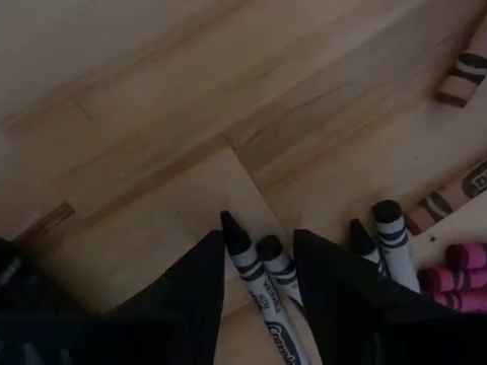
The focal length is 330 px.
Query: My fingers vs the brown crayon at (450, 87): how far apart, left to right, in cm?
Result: Roughly 4.9 centimetres right.
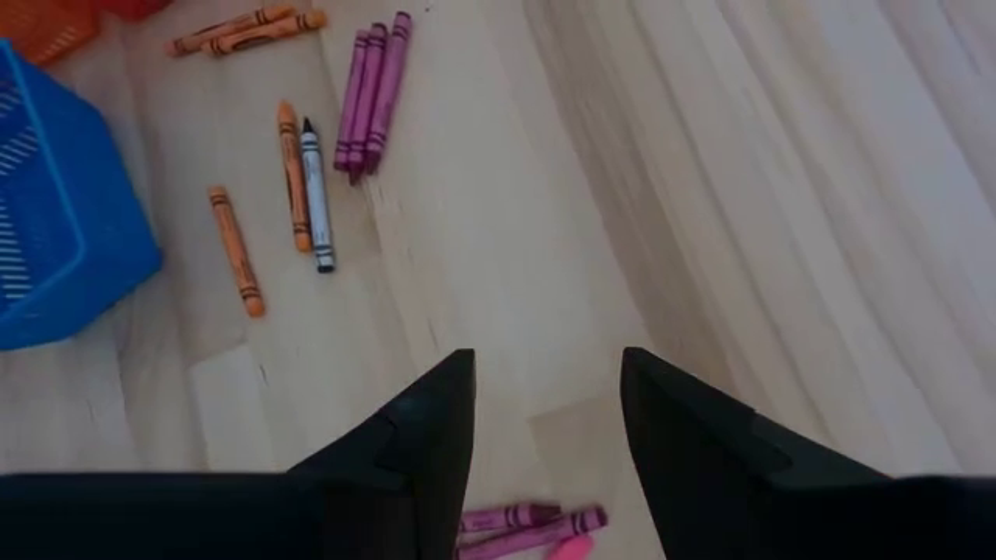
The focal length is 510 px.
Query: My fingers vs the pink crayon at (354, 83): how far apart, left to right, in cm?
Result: Roughly 9.2 centimetres left.
